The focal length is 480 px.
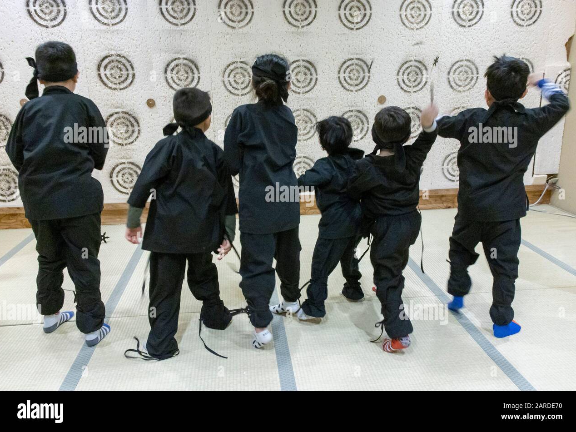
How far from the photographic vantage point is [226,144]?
169 cm

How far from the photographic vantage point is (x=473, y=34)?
2964 millimetres

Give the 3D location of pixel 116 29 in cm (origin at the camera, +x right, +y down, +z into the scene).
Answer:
(-98, -107, 275)

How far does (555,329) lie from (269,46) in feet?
6.94

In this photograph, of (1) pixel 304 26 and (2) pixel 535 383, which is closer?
(2) pixel 535 383

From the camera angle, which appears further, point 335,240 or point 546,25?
point 546,25

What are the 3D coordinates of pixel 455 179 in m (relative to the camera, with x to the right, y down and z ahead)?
(1.14, -0.25, 3.26)

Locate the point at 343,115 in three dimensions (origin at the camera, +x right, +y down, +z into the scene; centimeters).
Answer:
(35, -64, 306)

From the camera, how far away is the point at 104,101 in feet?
9.45

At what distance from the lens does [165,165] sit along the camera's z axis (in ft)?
5.01

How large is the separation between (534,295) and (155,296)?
1.64 meters

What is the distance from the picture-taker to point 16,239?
2.87 meters

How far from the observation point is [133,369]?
5.50 ft

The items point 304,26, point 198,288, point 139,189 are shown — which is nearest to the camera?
point 139,189

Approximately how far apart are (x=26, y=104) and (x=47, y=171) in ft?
0.79

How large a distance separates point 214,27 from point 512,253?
2055 millimetres

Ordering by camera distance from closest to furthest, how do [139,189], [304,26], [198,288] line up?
[139,189], [198,288], [304,26]

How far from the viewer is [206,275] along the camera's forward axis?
182 centimetres

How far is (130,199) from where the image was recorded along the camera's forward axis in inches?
61.6

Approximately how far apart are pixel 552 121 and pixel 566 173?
182 centimetres

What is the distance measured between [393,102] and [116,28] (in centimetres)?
172

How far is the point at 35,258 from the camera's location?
2.59 metres

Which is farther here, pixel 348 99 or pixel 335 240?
pixel 348 99
